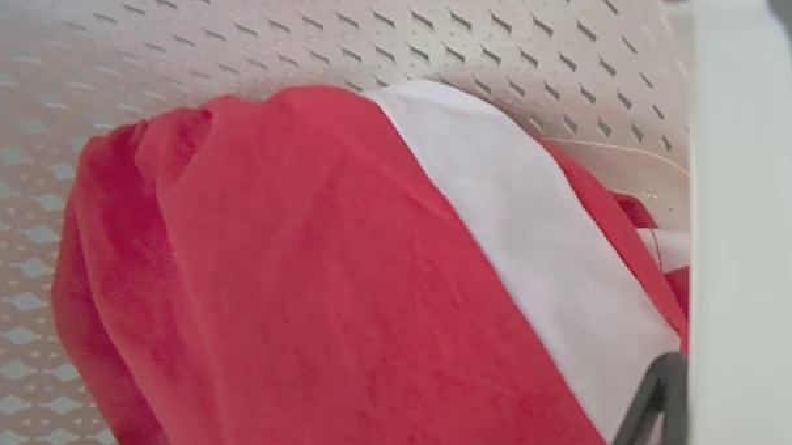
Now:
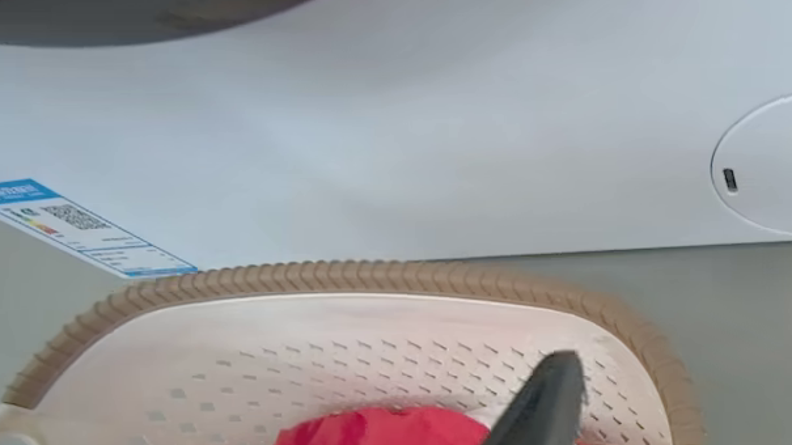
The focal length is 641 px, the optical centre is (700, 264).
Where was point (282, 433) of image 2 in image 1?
[93, 141]
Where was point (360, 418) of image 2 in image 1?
[206, 110]
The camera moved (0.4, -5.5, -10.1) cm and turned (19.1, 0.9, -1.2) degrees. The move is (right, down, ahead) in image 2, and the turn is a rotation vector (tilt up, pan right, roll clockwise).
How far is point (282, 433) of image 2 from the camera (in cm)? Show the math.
Match in image 1: (93, 141)
Lens distortion: too large to triangulate
Depth ≈ 28.6 cm
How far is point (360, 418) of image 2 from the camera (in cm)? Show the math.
Match in image 1: (206, 110)
Lens distortion: too large to triangulate
Depth ≈ 28.5 cm
